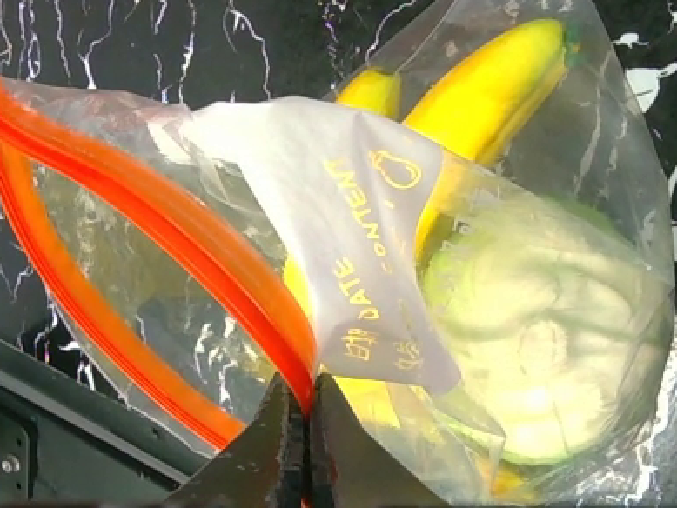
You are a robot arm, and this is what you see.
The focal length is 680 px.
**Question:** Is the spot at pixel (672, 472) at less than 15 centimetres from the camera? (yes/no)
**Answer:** no

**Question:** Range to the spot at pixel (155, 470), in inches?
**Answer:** 17.6 inches

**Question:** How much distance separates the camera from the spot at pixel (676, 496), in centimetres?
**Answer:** 29.0 centimetres

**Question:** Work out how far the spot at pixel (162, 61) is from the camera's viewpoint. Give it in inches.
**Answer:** 15.1 inches

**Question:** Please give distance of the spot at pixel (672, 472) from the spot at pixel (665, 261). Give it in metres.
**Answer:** 0.092 metres

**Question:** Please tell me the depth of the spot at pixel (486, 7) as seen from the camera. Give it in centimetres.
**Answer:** 29.3 centimetres

